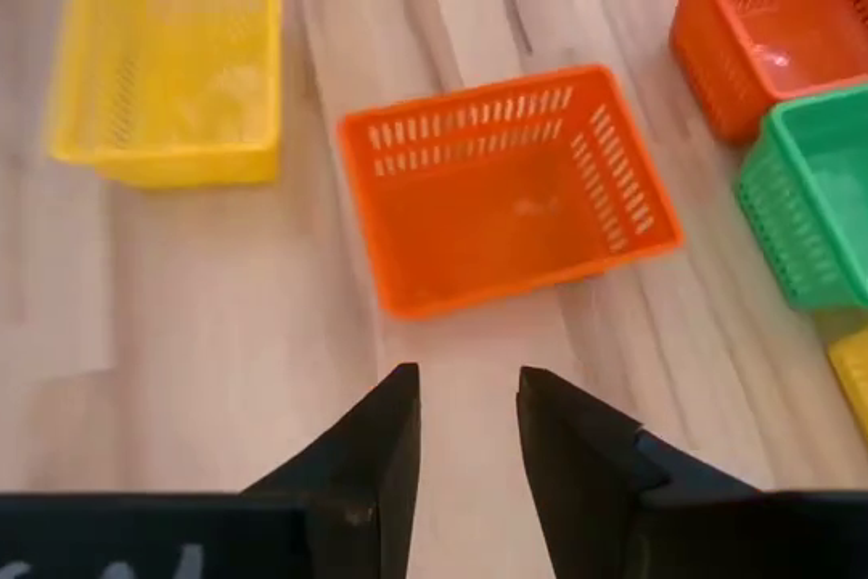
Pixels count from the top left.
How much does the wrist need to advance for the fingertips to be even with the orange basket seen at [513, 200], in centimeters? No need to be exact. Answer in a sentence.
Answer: The along-axis distance from the fingertips to the orange basket seen at [513, 200] works out to 22 cm.
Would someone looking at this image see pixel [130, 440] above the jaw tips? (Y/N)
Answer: N.
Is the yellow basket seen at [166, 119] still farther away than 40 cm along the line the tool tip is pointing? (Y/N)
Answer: N
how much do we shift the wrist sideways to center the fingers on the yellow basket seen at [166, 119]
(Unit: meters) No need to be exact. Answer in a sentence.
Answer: To line the gripper up with the yellow basket seen at [166, 119], it needs to move 0.17 m to the left.
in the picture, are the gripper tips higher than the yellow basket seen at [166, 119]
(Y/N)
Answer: N.
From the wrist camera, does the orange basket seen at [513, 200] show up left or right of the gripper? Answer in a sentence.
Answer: Compared with the jaws, the orange basket seen at [513, 200] is off to the right.
